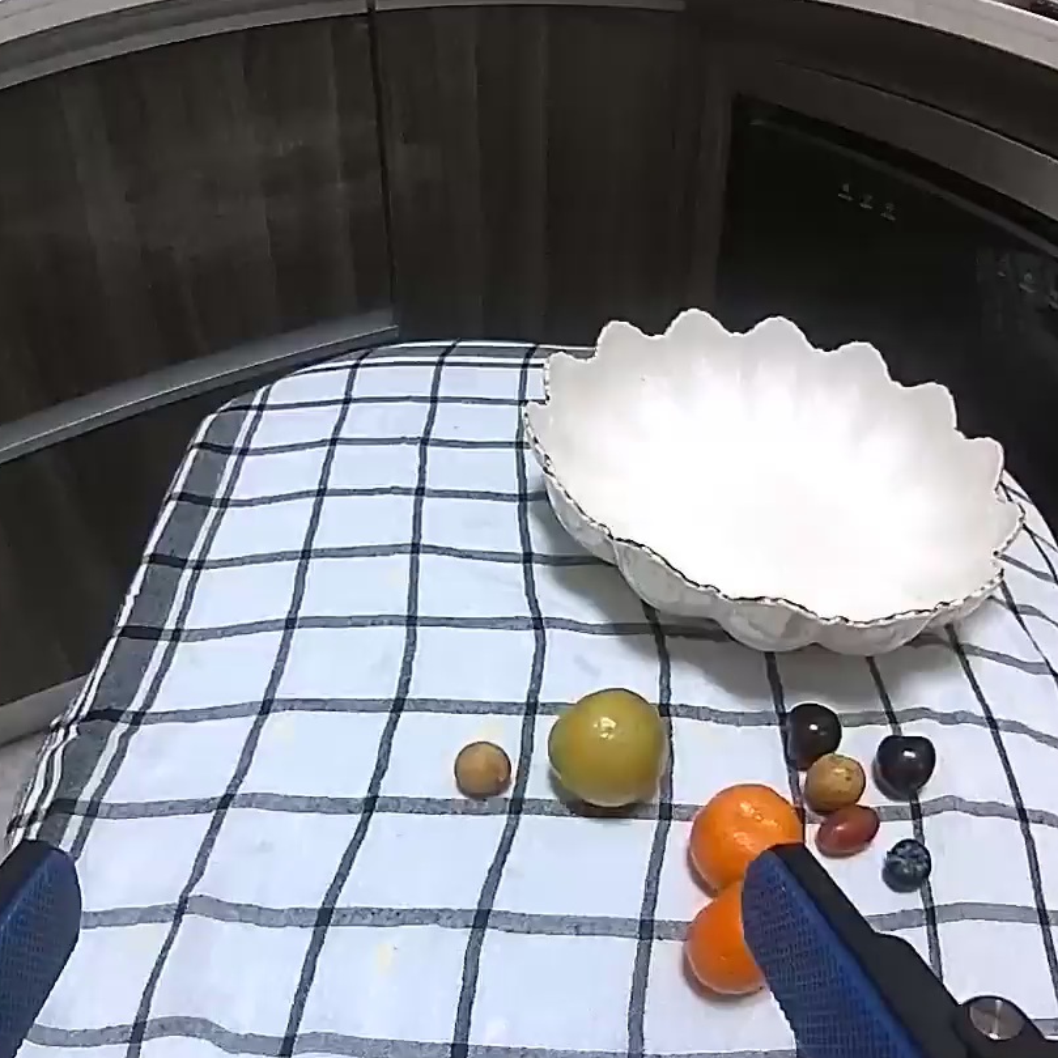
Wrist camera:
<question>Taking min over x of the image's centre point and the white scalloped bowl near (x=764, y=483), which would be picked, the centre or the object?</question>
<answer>the centre</answer>
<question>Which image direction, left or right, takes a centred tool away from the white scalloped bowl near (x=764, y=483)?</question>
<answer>left</answer>
